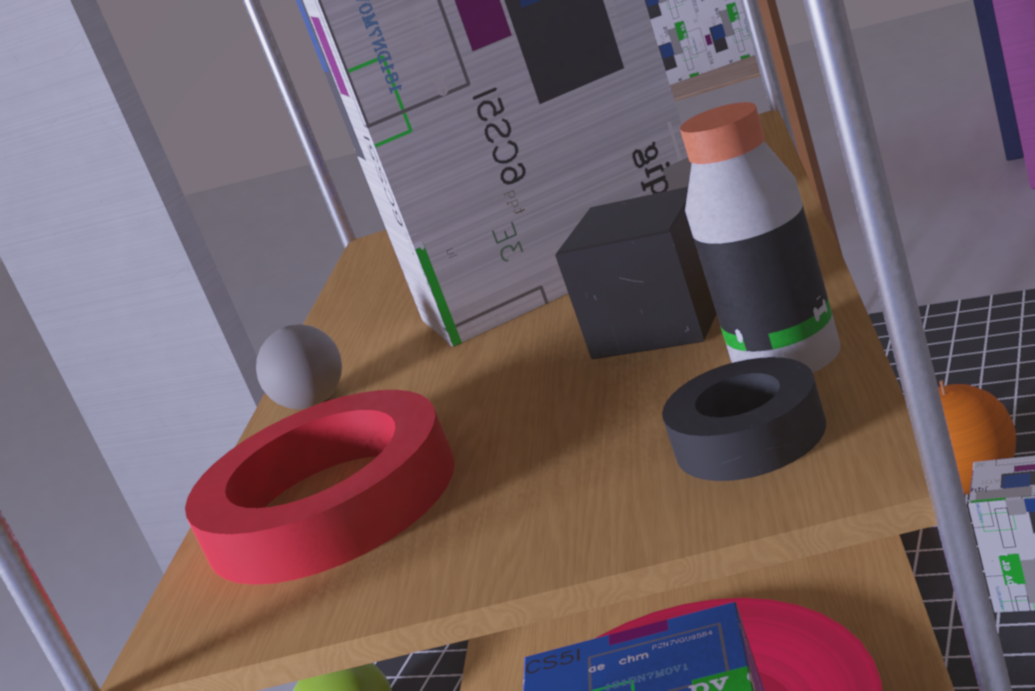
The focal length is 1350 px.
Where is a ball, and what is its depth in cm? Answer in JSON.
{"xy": [298, 366], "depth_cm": 65.9}
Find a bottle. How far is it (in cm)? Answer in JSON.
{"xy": [755, 242], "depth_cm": 51.3}
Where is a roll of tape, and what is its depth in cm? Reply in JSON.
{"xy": [749, 433], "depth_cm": 47.1}
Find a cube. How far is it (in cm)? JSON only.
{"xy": [636, 276], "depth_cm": 59.1}
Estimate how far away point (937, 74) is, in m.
4.066
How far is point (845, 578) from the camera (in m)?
0.882
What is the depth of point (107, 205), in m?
2.077
